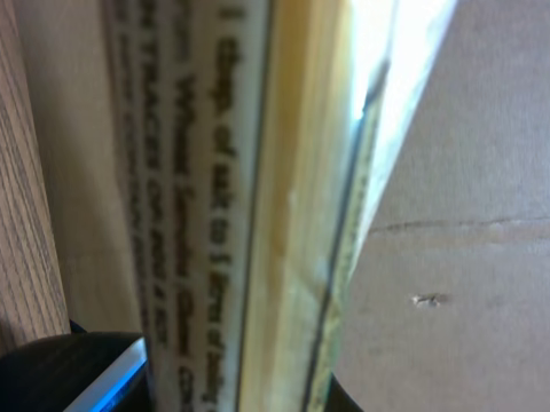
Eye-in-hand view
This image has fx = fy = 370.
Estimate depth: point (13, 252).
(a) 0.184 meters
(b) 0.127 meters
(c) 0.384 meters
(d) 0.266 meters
(a)
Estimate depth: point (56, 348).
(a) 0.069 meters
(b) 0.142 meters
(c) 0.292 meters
(b)
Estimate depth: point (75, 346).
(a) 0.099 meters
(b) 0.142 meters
(b)
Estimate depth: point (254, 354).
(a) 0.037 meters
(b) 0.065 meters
(b)
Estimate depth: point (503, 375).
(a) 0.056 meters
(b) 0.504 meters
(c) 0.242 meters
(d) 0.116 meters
(c)
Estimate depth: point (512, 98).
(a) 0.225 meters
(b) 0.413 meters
(a)
